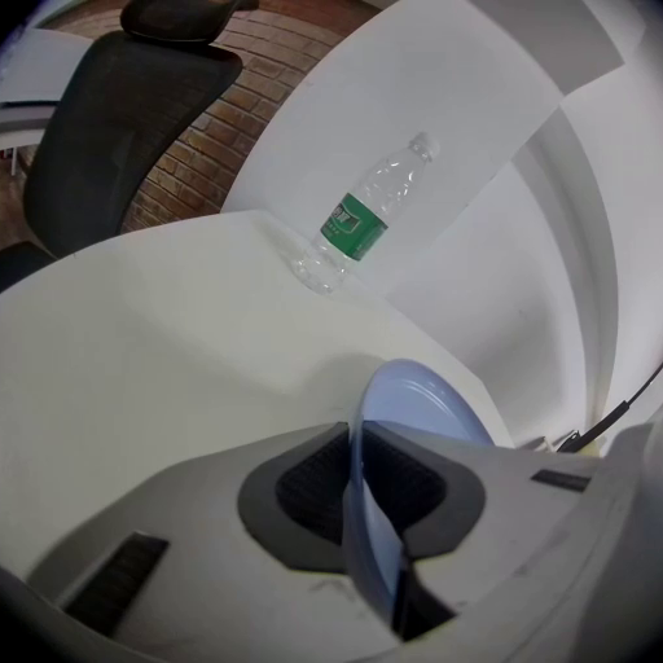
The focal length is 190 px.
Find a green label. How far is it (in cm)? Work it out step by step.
Position in the image: (351, 228)
Edges: (336, 247), (369, 208)
Size in the image = sqrt((369 - 336)^2 + (247 - 208)^2) = 51 px
True size: about 5.4 cm
Distance from the camera = focal length * true size / size in the image = 190 * 5.4 / 51 = 20.1 cm
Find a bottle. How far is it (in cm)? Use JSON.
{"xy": [377, 201], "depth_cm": 18.5}
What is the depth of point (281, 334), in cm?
16.3
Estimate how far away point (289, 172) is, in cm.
30.2
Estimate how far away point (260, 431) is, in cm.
9.9
